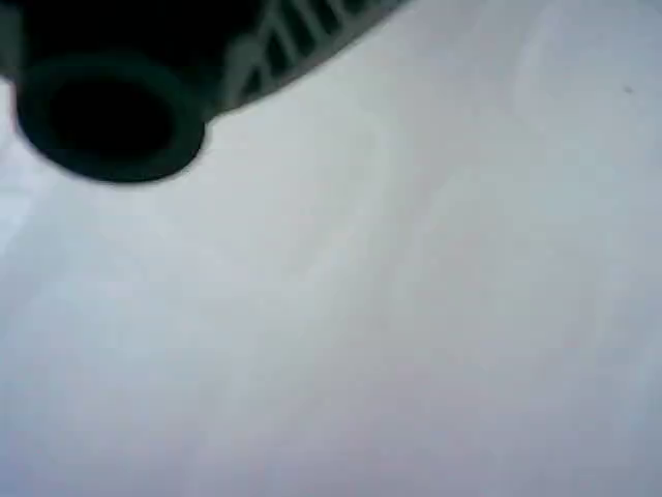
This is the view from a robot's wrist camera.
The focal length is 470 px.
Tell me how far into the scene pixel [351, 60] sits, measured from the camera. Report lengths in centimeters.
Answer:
25 cm or so.
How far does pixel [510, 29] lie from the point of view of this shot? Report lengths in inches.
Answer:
Its depth is about 10 in.
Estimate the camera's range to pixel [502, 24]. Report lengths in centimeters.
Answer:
The camera is 24 cm from pixel [502, 24].
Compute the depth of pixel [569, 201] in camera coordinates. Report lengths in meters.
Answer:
Pixel [569, 201] sits about 0.26 m away.
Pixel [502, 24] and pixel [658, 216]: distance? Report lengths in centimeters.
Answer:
That's roughly 13 cm.
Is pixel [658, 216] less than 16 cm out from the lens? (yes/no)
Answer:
No
